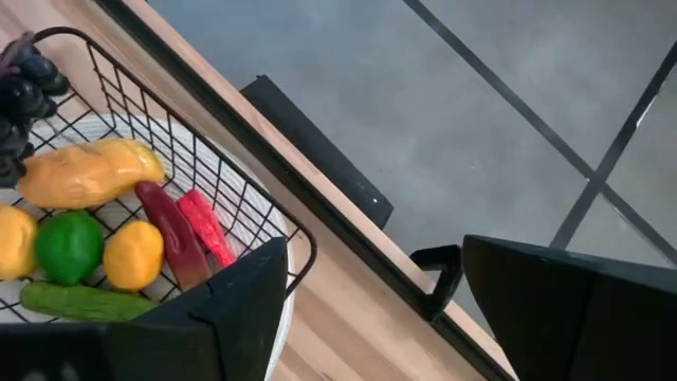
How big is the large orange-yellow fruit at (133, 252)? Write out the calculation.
True span ≈ 6.3 cm
Endpoints: (133, 221), (133, 290)
Span in pixels = 290 - 221 = 69 px
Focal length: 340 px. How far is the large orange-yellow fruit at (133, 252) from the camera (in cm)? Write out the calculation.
Depth = focal length × true span / span in pixels = 340 × 6.3 / 69 = 31.0 cm
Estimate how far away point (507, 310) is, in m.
0.083
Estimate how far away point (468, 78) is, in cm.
169.6
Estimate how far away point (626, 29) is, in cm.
215.0
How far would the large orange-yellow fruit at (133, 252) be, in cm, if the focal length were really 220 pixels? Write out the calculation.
Depth = focal length × true span / span in pixels = 220 × 6.3 / 69 = 20.1 cm
